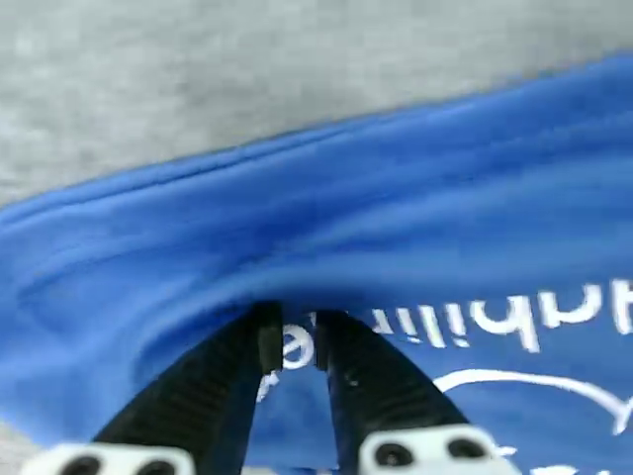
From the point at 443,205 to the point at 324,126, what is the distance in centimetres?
3.2

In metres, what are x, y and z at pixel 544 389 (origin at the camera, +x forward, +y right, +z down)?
(0.132, 0.070, 0.045)

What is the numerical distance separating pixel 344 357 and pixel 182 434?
0.128 ft

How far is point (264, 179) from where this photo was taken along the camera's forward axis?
9.9 cm

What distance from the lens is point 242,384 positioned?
0.10 m

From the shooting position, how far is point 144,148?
0.10 metres

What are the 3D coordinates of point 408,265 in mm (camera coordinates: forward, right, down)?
(110, 25, 8)

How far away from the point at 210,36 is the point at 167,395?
7.1 centimetres

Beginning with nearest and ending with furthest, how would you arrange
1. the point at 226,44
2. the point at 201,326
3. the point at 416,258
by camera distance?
the point at 226,44 < the point at 416,258 < the point at 201,326

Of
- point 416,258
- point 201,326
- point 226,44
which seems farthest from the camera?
point 201,326

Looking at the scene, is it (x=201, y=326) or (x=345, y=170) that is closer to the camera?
(x=345, y=170)

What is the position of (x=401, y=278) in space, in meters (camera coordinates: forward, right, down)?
(0.113, 0.024, 0.011)

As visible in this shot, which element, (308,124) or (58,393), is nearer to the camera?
(308,124)

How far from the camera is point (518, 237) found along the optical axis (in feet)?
0.34

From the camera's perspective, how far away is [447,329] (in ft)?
0.40

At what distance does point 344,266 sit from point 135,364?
0.08 m

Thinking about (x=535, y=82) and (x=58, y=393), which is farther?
(x=58, y=393)

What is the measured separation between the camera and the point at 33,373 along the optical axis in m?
0.15

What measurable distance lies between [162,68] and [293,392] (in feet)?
0.33

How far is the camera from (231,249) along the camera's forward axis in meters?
0.11

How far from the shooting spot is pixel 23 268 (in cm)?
12.0

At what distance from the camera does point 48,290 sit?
12.5cm
